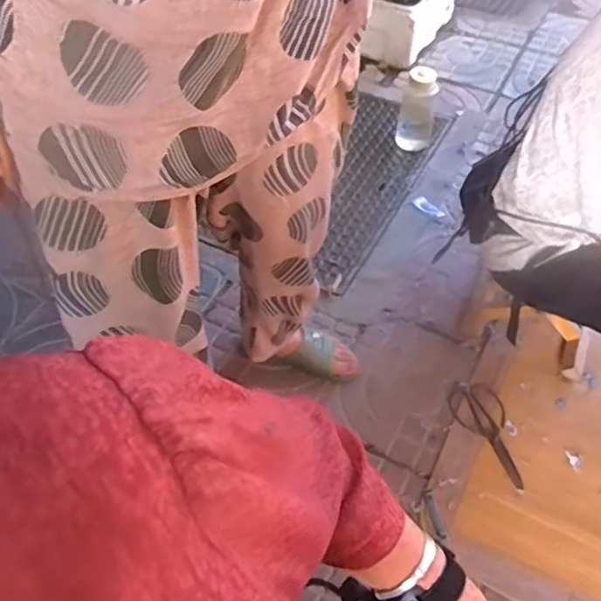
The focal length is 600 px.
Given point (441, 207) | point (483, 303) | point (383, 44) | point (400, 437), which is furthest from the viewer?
point (383, 44)

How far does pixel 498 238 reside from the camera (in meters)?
1.02

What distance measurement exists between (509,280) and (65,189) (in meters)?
0.75

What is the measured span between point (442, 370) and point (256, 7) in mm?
858

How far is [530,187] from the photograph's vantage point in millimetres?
927

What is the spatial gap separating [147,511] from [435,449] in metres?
0.94

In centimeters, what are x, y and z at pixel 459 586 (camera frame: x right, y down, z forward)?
(11.9, 21.3, 44.9)

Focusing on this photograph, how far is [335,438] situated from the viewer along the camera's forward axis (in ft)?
1.45

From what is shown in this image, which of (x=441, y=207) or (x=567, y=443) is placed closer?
(x=567, y=443)

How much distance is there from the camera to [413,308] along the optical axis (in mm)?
1263

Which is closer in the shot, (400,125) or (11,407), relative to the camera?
(11,407)

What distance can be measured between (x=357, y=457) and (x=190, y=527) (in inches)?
10.18

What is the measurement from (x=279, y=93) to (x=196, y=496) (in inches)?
15.98

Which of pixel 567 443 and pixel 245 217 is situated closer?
pixel 245 217

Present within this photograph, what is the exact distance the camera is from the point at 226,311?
4.137 feet

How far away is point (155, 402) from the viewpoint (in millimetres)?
192

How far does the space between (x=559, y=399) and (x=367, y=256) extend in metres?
0.50

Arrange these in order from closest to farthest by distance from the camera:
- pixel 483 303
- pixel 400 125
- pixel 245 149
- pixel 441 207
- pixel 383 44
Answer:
pixel 245 149
pixel 483 303
pixel 441 207
pixel 400 125
pixel 383 44

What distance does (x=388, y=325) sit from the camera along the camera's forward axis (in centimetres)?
124.6

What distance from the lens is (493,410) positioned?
111.0 cm

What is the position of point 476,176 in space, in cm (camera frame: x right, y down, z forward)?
(31.8, -22.3, 108.8)

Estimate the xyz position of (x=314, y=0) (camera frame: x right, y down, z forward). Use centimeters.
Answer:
(1.1, -24.1, 48.4)

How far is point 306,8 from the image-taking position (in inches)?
19.04
